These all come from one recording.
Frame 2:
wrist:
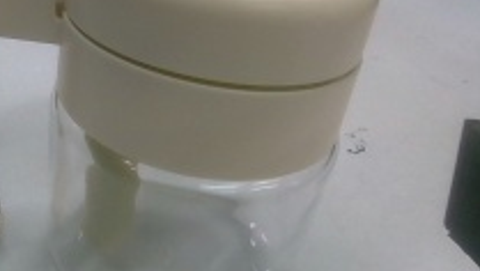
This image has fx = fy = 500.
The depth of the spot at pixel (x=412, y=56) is 0.410 m.
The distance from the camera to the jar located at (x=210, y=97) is 0.105 m.
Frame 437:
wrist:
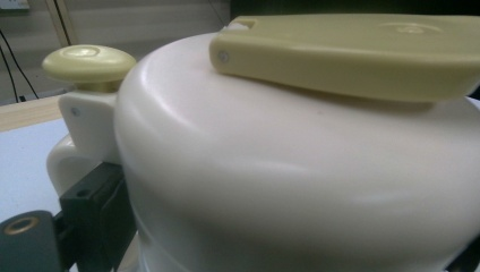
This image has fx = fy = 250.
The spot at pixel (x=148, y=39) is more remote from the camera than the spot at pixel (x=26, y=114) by 1.004 m.
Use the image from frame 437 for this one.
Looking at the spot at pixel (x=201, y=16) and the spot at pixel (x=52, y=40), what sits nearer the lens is the spot at pixel (x=52, y=40).
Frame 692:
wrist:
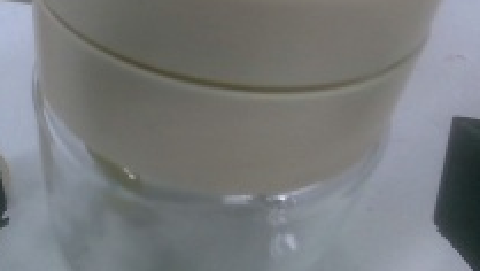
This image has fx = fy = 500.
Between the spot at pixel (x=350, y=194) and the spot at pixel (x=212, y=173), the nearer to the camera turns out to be the spot at pixel (x=212, y=173).
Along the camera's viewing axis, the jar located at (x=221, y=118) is 0.080 m out.
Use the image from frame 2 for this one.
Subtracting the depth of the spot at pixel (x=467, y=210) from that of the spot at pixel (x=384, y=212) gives 0.152 m.
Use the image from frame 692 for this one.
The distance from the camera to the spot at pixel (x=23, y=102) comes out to 0.192 m.
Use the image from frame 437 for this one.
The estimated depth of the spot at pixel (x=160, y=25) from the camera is 1.274 m.
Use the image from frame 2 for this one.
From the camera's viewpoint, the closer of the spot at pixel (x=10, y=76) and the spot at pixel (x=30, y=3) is the spot at pixel (x=30, y=3).
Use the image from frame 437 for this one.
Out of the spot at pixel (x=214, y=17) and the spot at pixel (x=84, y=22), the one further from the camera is the spot at pixel (x=214, y=17).
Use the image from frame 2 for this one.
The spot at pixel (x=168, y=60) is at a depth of 0.102 m.
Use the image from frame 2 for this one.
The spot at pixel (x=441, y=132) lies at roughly 0.316 m from the camera.
